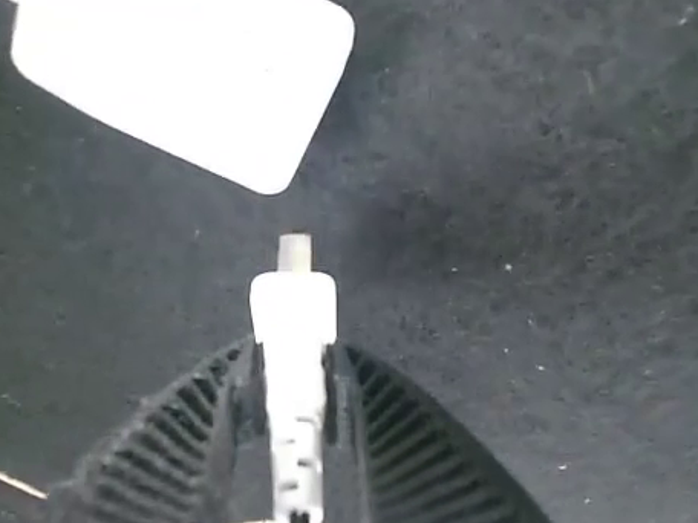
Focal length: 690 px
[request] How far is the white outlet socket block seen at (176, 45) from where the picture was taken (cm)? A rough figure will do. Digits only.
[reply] 11
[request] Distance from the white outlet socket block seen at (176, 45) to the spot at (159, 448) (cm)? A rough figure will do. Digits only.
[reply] 6
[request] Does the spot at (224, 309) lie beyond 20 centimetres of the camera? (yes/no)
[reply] no
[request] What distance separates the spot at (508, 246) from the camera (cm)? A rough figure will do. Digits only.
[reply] 15
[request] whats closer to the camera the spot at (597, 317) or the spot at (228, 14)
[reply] spot at (228, 14)
